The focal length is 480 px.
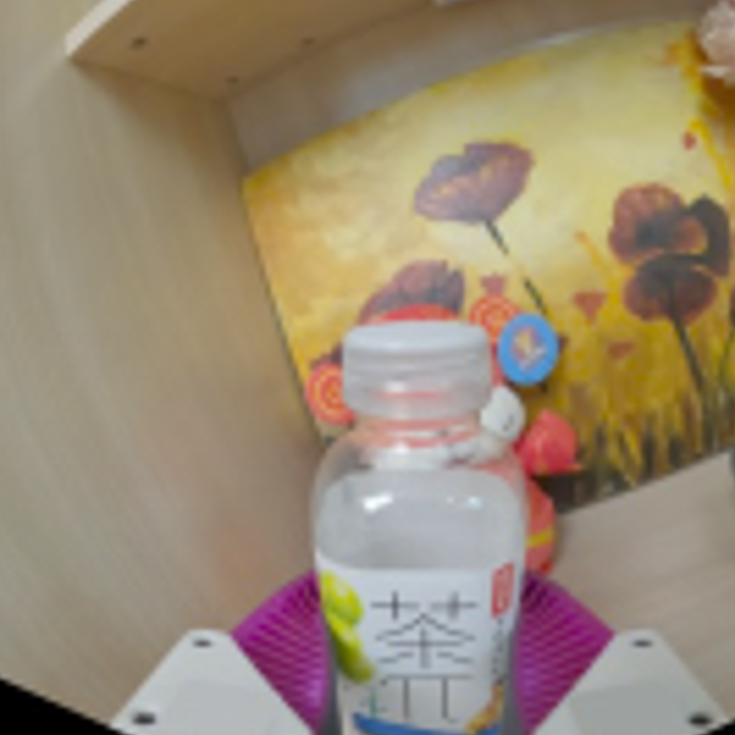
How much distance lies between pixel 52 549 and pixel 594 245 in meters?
0.418

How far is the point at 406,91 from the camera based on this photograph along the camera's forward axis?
0.424 m

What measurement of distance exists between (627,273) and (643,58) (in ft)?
0.711

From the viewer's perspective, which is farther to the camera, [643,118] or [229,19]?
[643,118]

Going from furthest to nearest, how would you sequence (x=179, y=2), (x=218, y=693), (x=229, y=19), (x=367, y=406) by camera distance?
(x=229, y=19)
(x=179, y=2)
(x=367, y=406)
(x=218, y=693)

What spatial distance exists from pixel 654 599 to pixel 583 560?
7.7 centimetres

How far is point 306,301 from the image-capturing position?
440 mm

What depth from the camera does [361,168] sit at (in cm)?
41.4

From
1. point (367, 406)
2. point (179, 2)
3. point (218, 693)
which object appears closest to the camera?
point (218, 693)

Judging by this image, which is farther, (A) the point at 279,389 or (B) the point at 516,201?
(A) the point at 279,389

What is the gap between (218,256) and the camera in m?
0.384

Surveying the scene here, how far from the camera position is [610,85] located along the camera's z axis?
336mm

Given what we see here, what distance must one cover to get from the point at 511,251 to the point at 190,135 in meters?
0.306

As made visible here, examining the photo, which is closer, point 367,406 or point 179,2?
point 367,406

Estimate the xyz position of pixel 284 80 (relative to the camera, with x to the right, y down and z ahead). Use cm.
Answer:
(-9.6, -30.7, 44.7)

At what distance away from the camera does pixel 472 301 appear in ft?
1.288

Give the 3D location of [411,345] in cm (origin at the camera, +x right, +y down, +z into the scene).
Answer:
(1.0, -0.5, 10.7)

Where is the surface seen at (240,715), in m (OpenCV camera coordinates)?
(-0.026, 0.065, 0.070)

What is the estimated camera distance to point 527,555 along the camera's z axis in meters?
0.308

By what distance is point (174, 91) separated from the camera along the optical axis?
14.58 inches

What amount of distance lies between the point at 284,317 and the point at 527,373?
0.227 metres

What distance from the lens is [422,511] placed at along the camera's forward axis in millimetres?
102

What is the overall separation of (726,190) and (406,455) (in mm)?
403
